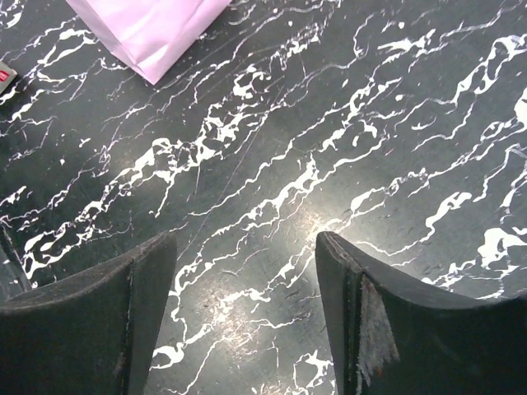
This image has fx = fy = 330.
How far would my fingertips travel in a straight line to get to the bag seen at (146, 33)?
The straight-line distance between the gripper tips and the bag seen at (146, 33) is 277mm.
